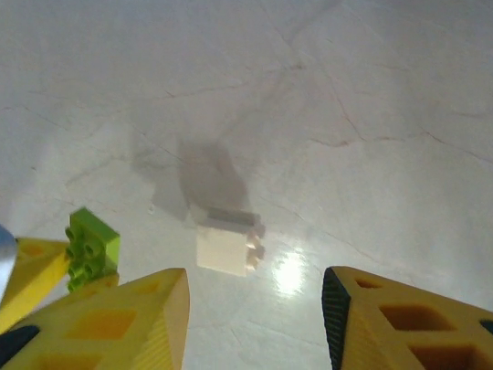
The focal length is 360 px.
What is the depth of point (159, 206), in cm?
28.2
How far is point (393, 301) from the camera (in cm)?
7.0
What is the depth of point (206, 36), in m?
0.242
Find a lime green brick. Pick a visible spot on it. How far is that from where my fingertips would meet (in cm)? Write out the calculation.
Where the fingertips would meet: at (256, 287), depth ~ 9.3 cm
Lime green brick: at (93, 248), depth ~ 19.5 cm
Forward = object depth - fingertip depth = 19.5 - 9.3 = 10.2 cm
Right of the fingertips ~ -8.7 cm
Down from the fingertips ~ 1.8 cm
Distance = sqrt(forward**2 + right**2 + down**2) = sqrt(10.2**2 + (-8.7)**2 + 1.8**2) = 13.5 cm
